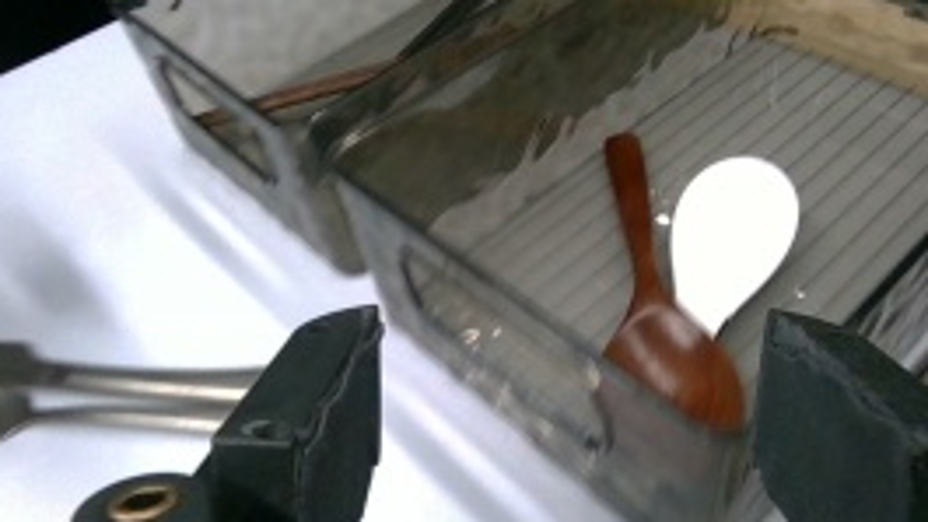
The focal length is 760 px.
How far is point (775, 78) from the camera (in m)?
0.355
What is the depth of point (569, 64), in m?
0.296
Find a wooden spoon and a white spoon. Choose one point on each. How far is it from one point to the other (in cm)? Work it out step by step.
Wooden spoon: at (667, 348), depth ≈ 22.9 cm
White spoon: at (737, 201), depth ≈ 27.6 cm
Offset in the image plane ≈ 6.2 cm
Depth offset = 27.6 − 22.9 = 4.7 cm
Distance = √(offset in the image plane² + depth offset²) = √(6.2² + 4.7²) = 7.8 cm
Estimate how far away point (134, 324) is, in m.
0.308
